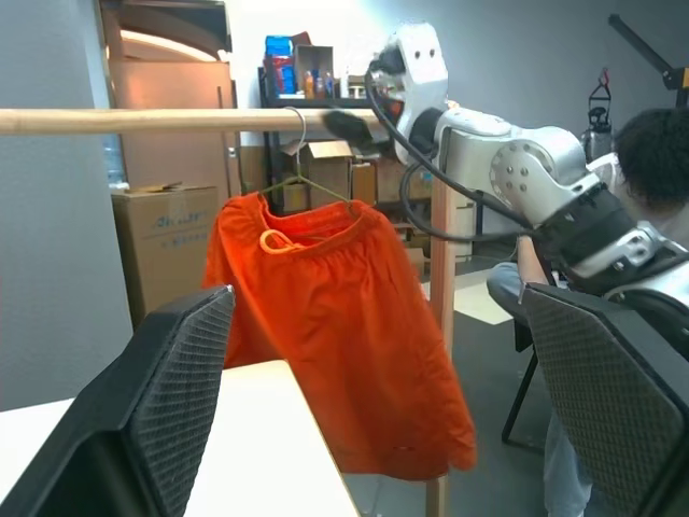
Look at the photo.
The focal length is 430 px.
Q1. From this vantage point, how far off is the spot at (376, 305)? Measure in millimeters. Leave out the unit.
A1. 566

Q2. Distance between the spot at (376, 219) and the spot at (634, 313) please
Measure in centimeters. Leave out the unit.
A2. 48.3

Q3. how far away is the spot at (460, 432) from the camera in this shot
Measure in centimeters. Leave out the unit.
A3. 57.3

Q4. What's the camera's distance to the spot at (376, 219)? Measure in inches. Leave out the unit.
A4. 21.9

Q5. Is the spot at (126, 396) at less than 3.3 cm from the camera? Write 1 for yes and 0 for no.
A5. 0

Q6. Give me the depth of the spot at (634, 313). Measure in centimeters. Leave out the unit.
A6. 7.6

